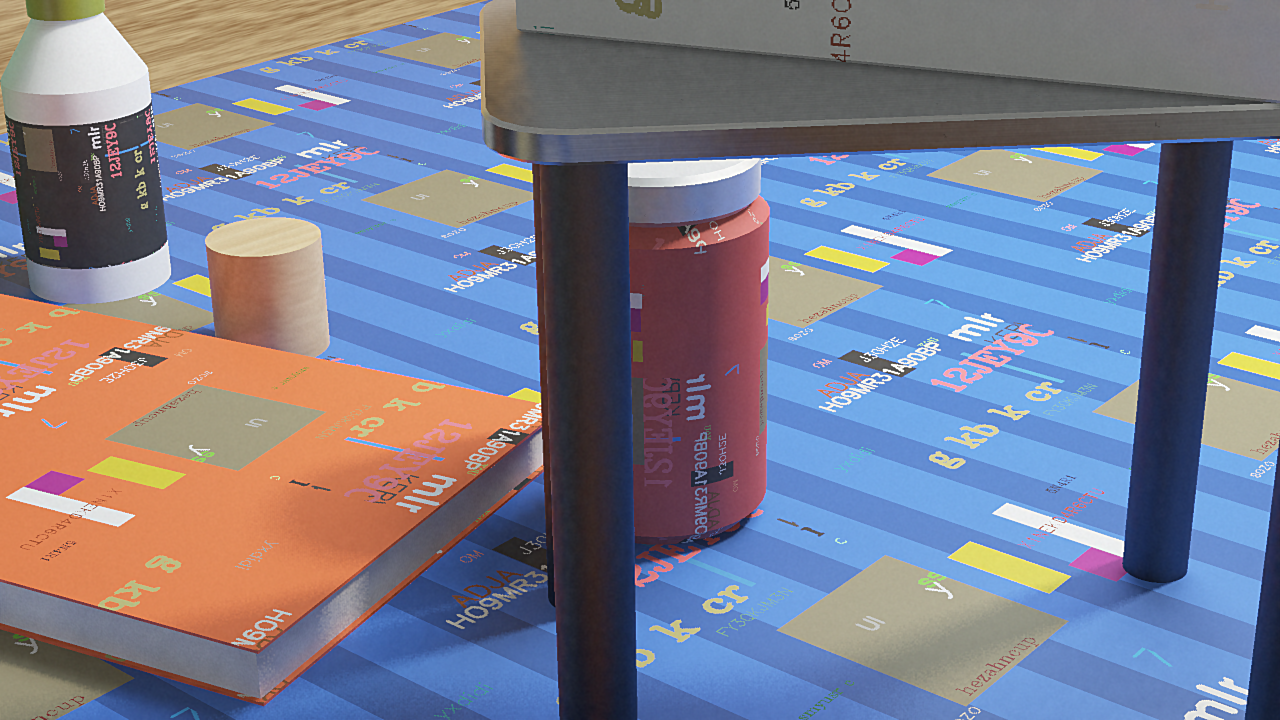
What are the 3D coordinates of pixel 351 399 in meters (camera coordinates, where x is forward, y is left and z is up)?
(0.687, 0.098, -0.013)

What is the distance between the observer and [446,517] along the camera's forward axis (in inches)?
24.57

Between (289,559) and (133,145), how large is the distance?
281mm

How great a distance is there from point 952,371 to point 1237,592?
17.4 cm

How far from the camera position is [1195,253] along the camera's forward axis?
1.834ft

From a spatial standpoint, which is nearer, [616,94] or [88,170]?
[616,94]

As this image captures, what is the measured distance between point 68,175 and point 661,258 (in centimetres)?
31.9

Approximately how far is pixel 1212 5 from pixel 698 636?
0.781 feet

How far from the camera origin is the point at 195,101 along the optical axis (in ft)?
3.559

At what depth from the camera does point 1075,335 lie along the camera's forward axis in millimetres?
774

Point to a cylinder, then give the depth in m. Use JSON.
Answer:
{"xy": [269, 284], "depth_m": 0.744}

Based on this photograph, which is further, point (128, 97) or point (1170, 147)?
point (128, 97)

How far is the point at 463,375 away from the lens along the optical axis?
0.748 metres

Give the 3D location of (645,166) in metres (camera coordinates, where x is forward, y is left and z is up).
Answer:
(0.587, -0.002, 0.056)

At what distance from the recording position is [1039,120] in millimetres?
428

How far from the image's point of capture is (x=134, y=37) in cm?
128.9

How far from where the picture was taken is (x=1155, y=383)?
57.8 cm

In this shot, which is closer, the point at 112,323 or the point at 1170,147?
the point at 1170,147
